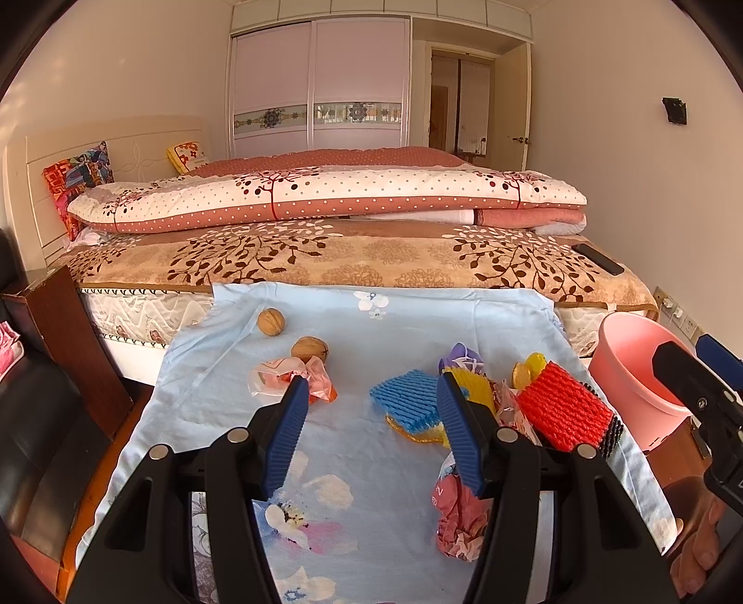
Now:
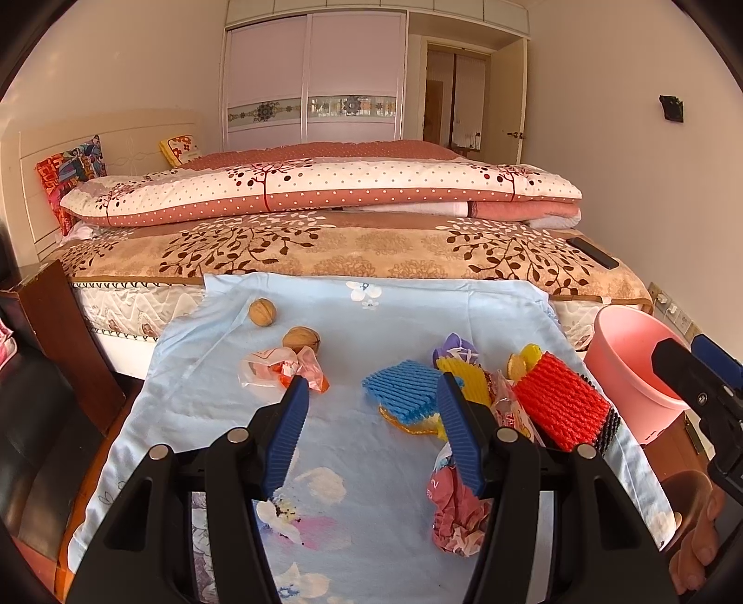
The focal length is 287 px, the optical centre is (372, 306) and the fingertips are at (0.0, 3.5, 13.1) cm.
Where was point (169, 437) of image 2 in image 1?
[178, 444]
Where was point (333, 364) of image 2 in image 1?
[341, 374]
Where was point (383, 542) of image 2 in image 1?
[388, 547]
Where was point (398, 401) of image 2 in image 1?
[404, 410]
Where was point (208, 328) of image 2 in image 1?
[217, 337]
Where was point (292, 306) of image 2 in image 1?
[300, 316]
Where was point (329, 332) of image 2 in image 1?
[338, 342]
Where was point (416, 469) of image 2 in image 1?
[421, 477]
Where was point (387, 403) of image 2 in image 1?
[394, 412]
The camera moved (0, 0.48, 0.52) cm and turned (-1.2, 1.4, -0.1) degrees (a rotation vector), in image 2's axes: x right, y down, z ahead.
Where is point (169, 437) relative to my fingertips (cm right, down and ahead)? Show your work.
Same point in image 1: (178, 444)
Lens distortion: too large to triangulate
Estimated depth ≈ 18.4 cm
Right of the camera ≈ -17.8 cm
Down from the camera ≈ 11.5 cm
From the fingertips = (right, down, depth) - fingertips = (-17.8, 11.5, 18.4) - (0.0, 3.5, 13.1) = (-17.8, 8.0, 5.3) cm
Is that point where the fingertips would close? no
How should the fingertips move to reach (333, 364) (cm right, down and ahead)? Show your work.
Same point in image 1: (341, 374)
Lens distortion: small
Corrected for the turn = (341, 374) rotated by (1.2, -1.4, 0.1) degrees = (334, 368)
Parallax in y = 368 - 364 = 4 px, too small to triangulate
Estimated depth ≈ 28.7 cm
Right of the camera ≈ -4.0 cm
Down from the camera ≈ 6.0 cm
From the fingertips = (right, down, depth) - fingertips = (-4.0, 6.0, 28.7) - (0.0, 3.5, 13.1) = (-4.0, 2.5, 15.6) cm
Is that point where the fingertips would close? no
